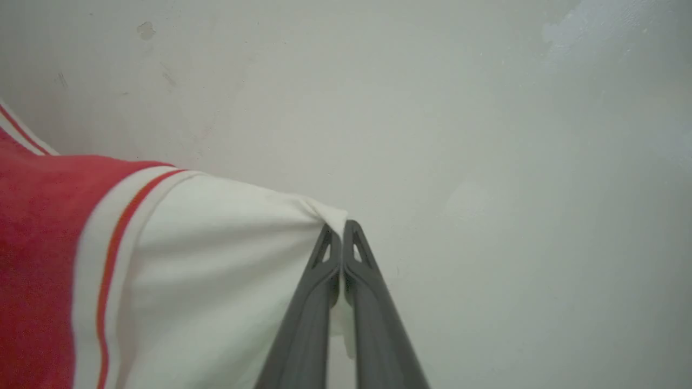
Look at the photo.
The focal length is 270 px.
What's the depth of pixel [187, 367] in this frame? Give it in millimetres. Roughly 115 mm
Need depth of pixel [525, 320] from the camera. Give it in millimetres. Roughly 283 mm
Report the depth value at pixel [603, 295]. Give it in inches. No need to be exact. Roughly 11 in
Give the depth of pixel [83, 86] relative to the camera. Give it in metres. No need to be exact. Roughly 0.22 m
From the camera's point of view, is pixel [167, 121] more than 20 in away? No
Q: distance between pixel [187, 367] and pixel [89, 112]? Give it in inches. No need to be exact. Roughly 10 in
